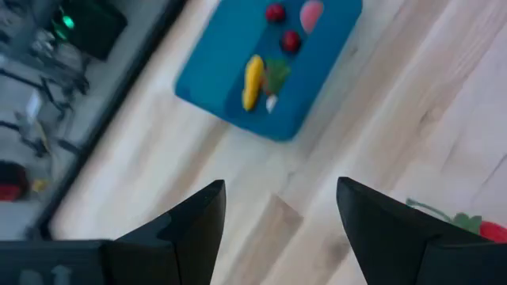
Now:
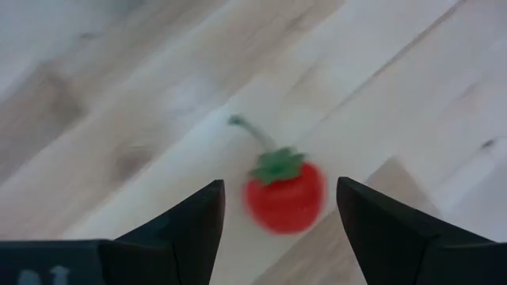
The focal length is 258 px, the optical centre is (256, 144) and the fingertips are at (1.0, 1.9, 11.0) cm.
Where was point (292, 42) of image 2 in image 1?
[429, 132]
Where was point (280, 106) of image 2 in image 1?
[438, 182]
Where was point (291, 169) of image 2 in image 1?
[475, 228]
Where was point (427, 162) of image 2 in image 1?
out of view
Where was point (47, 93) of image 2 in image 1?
[278, 212]
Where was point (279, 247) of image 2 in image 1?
out of view
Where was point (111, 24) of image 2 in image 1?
[305, 159]
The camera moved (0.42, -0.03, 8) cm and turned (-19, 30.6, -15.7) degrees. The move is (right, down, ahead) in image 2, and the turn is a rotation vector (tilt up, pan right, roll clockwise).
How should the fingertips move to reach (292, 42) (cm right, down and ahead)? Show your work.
In image 1: (429, 132)
Lens distortion: small
Without the rotation = (429, 132) rotated by (19, -30.6, 15.7) degrees = (283, 76)
Shift in y = 76 - 42 = 34 px
Pixels from centre = 76 - 144 = -68 px
Depth = (focal length · move down - pixels from centre · move ahead) / shift = (258 · (-0.03) - (-68) · 8) / 34 = (-7.74 - (-544)) / 34 = 536.26 / 34 = 15.8 cm
Right of the camera = (x - centre x) · depth / focal length = (292 - 256) · 15.8 / 258 = 2.2 cm
Down from the camera = (y - centre y) · depth / focal length = (42 - 144) · 15.8 / 258 = -6.2 cm
Offset = (right, down, depth) - fingertips = (2.2, -6.2, 15.8) - (1.0, 1.9, 11.0) = (1.2, -8.1, 4.8) cm
Would the fingertips close on that exact spot? no
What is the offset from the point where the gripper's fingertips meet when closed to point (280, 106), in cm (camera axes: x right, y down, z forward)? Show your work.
In image 1: (438, 182)
Lens distortion: small, but there's too little parallax to triangulate reliably
Depth ≈ 14.8 cm
Right of the camera = (x - centre x) · depth / focal length = (280 - 256) · 14.8 / 258 = 1.4 cm
Down from the camera = (y - centre y) · depth / focal length = (106 - 144) · 14.8 / 258 = -2.2 cm
Offset = (right, down, depth) - fingertips = (1.4, -2.2, 14.8) - (1.0, 1.9, 11.0) = (0.4, -4.1, 3.8) cm
Would the fingertips close on that exact spot? no
